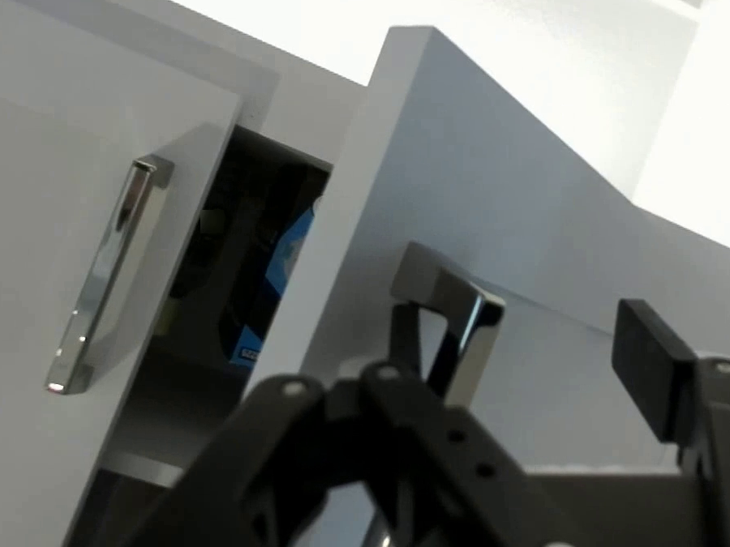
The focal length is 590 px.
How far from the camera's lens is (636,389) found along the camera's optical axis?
149 mm

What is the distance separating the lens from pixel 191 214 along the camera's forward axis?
372 millimetres

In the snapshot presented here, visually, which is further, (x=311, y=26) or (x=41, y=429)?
(x=311, y=26)

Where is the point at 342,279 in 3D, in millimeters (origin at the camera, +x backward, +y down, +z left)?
(-171, 2, 6)

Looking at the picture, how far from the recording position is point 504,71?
72.0 centimetres

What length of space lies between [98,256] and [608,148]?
629 mm

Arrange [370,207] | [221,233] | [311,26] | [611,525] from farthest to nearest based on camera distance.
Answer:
[311,26]
[221,233]
[370,207]
[611,525]

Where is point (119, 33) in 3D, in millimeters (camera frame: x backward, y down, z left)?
(-378, -148, 150)

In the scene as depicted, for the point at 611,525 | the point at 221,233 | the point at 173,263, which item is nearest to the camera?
the point at 611,525

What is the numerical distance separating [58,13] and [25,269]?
6.14 inches

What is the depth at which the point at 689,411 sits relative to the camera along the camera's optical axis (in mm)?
120

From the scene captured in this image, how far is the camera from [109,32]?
0.378 m

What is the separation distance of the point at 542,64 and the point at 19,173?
0.587 meters

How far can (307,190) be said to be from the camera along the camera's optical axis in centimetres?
45.9

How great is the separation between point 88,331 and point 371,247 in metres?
0.232

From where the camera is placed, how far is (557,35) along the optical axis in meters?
0.721

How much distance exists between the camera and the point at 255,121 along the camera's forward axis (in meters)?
0.392

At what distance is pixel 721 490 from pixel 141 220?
35.2 centimetres

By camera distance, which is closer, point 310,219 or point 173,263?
point 173,263

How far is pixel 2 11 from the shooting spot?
1.190 feet

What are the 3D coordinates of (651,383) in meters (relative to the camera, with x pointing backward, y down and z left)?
(-0.138, 0.026, -0.069)

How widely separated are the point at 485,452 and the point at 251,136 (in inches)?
14.11

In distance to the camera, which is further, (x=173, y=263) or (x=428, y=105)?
(x=173, y=263)
